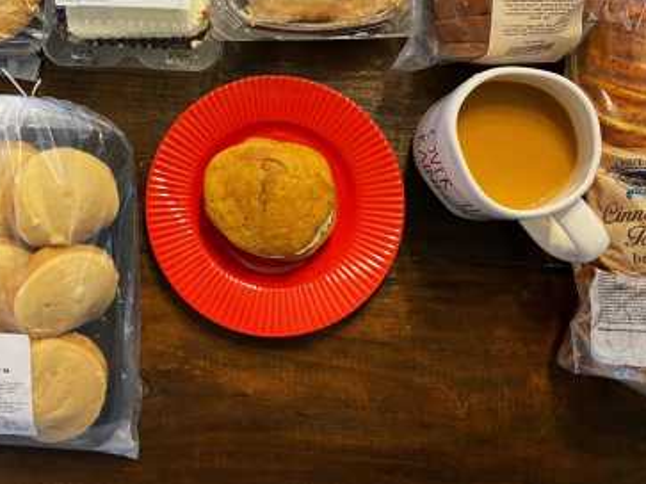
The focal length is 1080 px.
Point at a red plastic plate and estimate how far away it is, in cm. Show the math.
Position in the image: (266, 280)
Edges: (258, 335), (294, 77)
Size in pixels = √((294 − 258)² + (335 − 77)²) = 260 px
True size ≈ 18.0 cm
Depth = focal length × true size / size in pixels = 1080 × 18.0 / 260 = 74.8 cm
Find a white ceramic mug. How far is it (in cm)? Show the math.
Position in the image: (472, 201)
Edges: (427, 111), (607, 233)
Size in pixels = √((607 − 427)² + (233 − 111)²) = 217 px
True size ≈ 13.7 cm
Depth = focal length × true size / size in pixels = 1080 × 13.7 / 217 = 68.2 cm
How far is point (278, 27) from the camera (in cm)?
74.5
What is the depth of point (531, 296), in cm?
75.6
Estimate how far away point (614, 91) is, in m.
0.709
